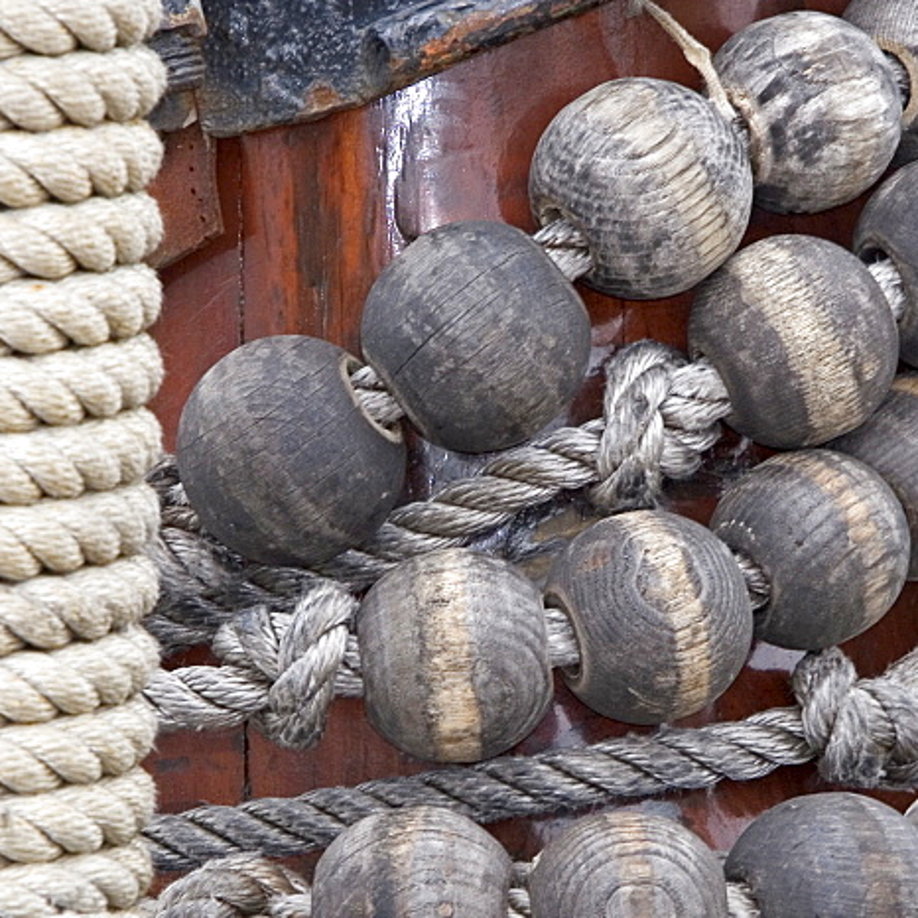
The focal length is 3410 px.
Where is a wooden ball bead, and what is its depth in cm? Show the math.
Location: (477, 335)
Endpoints: (408, 247), (546, 426)
Size in the image = √((546 - 408)² + (426 - 247)²) = 226 px
True size ≈ 6.4 cm
Distance from the camera = focal length · true size / size in the image = 3410 · 6.4 / 226 = 96.6 cm
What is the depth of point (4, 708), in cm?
88.4
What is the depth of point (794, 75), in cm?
101.7
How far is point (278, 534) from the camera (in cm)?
98.4
